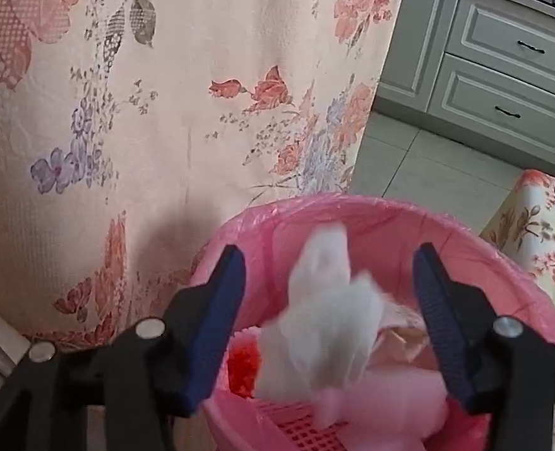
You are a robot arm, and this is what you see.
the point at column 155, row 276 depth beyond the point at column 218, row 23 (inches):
2.4
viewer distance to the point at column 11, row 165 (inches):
5.1
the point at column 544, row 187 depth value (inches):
18.4
